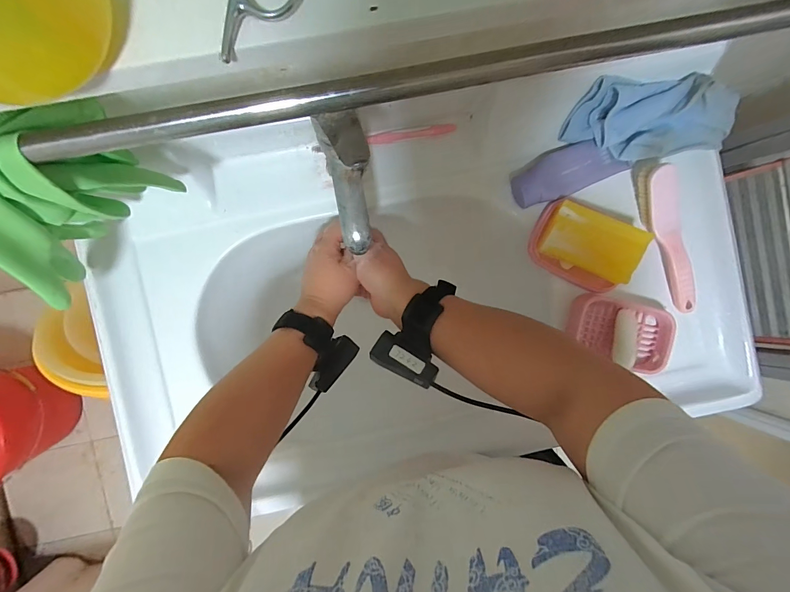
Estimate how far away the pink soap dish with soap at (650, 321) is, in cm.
47.9
